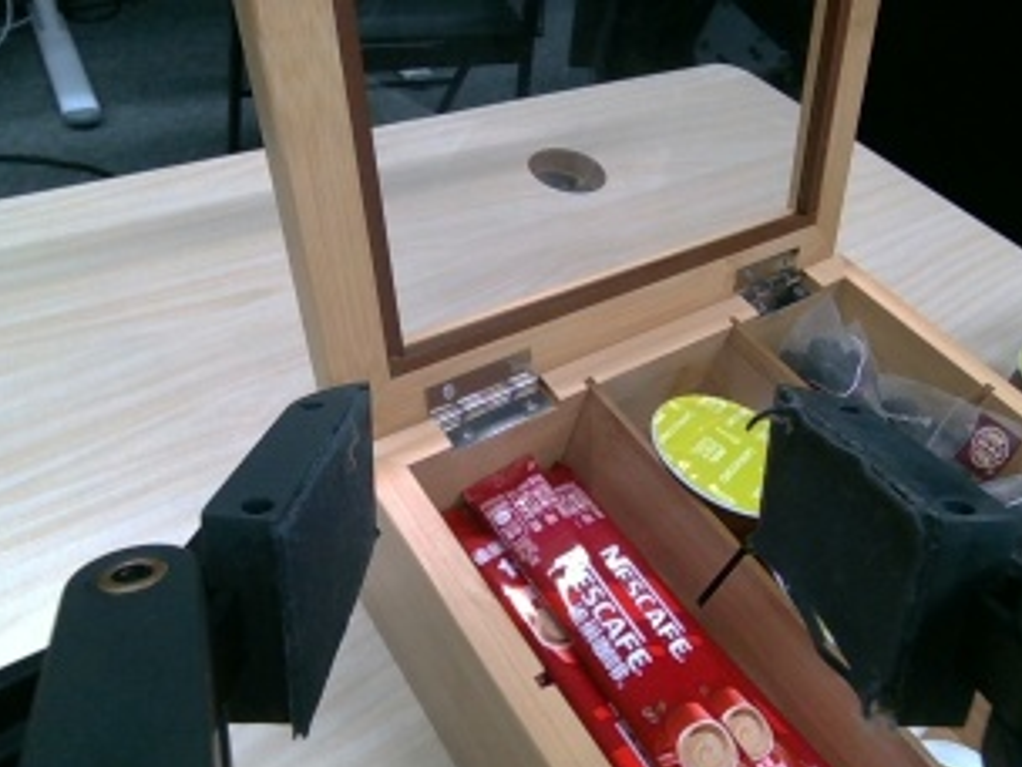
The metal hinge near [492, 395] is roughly 1.8 cm across.
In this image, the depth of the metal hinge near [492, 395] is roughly 22.4 cm.
